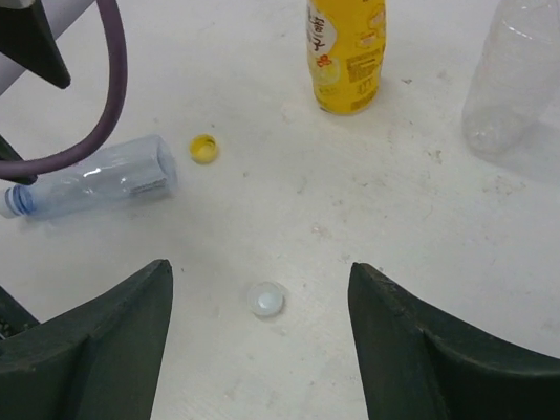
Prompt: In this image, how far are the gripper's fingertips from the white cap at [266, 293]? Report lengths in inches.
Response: 10.5 in

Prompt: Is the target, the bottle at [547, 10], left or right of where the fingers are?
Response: Right

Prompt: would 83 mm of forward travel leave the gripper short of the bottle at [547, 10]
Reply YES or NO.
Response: YES

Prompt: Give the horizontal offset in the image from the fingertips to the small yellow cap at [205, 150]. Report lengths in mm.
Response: 65 mm left

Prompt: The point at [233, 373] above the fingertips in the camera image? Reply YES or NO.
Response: NO

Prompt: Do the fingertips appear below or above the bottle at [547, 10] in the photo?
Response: Below

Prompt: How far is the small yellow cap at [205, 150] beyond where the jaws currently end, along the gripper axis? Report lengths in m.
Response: 0.287 m

